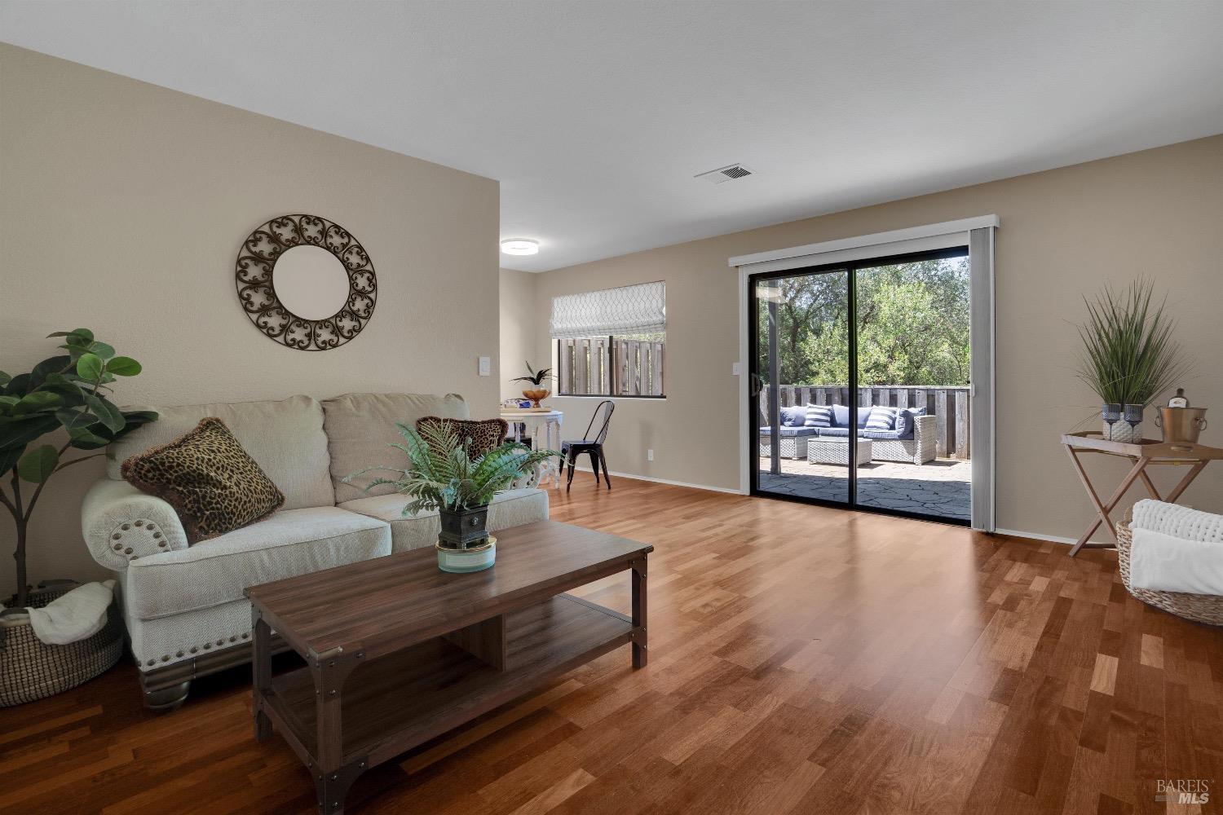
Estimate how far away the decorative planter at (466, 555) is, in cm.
198.5
